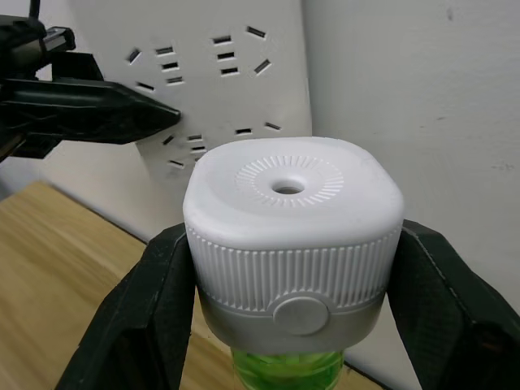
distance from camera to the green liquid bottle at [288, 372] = 90 millimeters.
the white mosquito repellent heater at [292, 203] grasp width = 50 millimeters.
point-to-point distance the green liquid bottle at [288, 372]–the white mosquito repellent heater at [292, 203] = 50 millimeters.
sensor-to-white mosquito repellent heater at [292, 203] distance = 77 millimeters.
